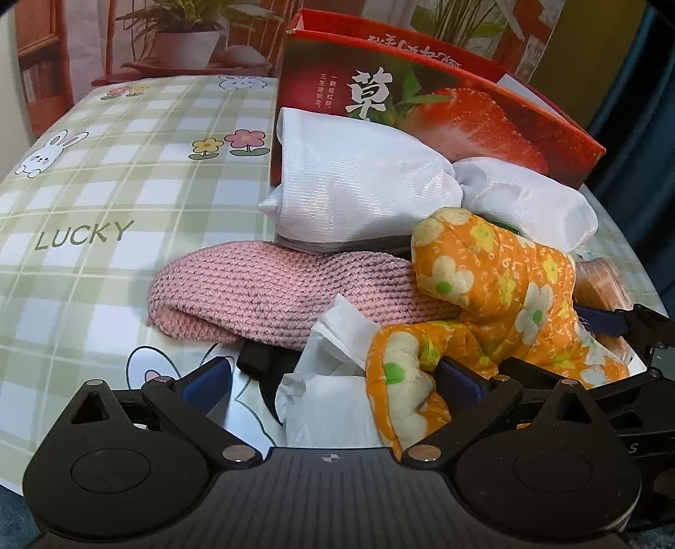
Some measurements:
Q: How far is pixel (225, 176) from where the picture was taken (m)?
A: 0.235 meters
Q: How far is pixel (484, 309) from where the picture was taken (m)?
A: 0.130 meters
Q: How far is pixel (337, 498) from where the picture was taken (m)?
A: 0.047 meters
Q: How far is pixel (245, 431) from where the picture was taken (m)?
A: 0.132 meters
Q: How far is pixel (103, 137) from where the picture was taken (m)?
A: 0.248 meters
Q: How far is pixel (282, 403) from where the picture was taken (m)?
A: 0.133 meters
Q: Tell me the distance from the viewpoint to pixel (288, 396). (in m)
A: 0.131 meters
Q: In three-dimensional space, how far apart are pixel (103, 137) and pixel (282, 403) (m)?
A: 0.328 meters
